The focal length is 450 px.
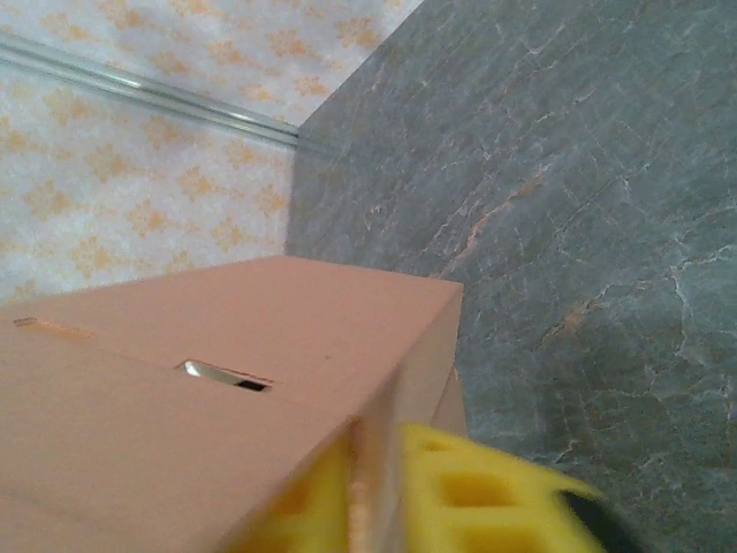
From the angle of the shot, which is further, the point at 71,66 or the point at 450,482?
the point at 71,66

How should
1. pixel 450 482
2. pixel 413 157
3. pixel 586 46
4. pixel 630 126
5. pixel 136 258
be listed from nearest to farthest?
pixel 450 482
pixel 630 126
pixel 586 46
pixel 413 157
pixel 136 258

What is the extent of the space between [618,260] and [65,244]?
684mm

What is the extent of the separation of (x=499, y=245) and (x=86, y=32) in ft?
1.98

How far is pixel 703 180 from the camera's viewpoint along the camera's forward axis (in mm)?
221

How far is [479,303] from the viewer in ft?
1.13

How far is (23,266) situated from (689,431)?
73.8 centimetres

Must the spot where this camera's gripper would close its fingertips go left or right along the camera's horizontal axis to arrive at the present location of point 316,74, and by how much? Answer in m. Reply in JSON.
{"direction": "left", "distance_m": 0.081}

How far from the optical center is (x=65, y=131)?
638 millimetres

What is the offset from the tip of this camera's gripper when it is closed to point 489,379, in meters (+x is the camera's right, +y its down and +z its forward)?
(0.084, 0.042, 0.230)

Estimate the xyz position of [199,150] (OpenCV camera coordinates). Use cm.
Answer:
(-28.3, -20.0, 73.2)

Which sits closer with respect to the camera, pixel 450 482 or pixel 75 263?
pixel 450 482

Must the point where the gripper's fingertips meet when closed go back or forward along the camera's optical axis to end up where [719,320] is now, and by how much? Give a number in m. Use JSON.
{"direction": "forward", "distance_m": 0.113}

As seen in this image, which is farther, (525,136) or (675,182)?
(525,136)

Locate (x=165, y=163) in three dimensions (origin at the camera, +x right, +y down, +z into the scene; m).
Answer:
(-0.327, -0.172, 0.703)

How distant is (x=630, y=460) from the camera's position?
0.760 ft

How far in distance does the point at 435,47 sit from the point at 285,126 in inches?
15.73

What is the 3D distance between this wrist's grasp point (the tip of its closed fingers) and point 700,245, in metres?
0.21

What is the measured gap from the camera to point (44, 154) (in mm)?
623

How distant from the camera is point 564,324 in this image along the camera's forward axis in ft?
0.91

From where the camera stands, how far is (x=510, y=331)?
31.3 centimetres

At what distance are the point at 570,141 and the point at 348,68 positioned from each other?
407 mm

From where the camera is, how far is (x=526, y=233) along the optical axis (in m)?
0.31

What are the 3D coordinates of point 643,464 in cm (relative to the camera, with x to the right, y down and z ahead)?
(13.7, 9.7, 22.6)

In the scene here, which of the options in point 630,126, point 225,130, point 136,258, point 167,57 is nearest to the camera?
point 630,126

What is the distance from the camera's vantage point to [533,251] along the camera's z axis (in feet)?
1.00

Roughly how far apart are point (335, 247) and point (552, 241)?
33.5 cm
